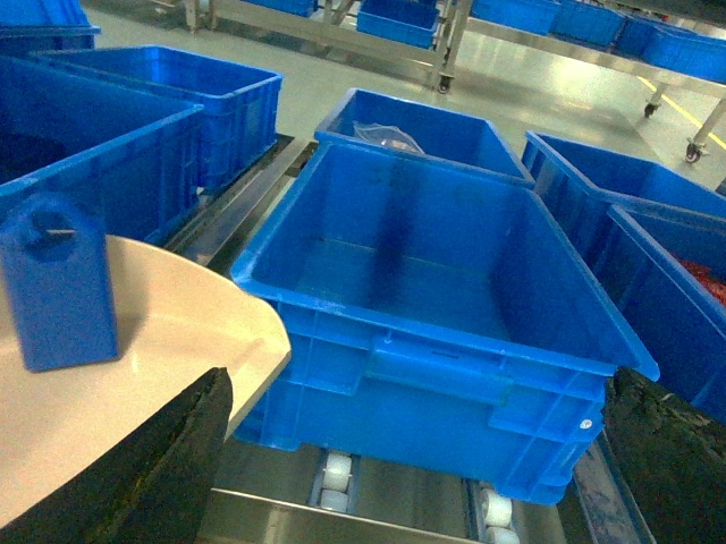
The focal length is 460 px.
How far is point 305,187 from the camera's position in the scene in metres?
0.51

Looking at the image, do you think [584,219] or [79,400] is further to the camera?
[584,219]

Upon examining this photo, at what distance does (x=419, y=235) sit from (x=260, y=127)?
44.8 centimetres

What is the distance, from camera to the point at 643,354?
34.1cm

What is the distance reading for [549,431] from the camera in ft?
1.17

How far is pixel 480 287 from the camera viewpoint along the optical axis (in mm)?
712

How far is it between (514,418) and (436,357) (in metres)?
0.09

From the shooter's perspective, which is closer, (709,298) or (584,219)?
(709,298)

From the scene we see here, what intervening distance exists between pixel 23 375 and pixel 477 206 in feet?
1.93

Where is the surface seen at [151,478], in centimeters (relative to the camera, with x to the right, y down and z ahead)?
(-3.4, 3.0, 7.0)

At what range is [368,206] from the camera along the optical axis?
0.71 meters

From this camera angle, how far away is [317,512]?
0.34 meters

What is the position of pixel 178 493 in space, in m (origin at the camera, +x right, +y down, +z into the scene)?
(-0.033, 0.036, 0.078)

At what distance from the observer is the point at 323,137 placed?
2.199ft

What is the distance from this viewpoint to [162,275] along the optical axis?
0.30m

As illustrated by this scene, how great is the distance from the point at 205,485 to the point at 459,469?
1.149ft

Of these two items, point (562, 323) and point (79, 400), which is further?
point (562, 323)

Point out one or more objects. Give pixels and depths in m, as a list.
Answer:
- large empty blue crate (442, 283): 0.703 m
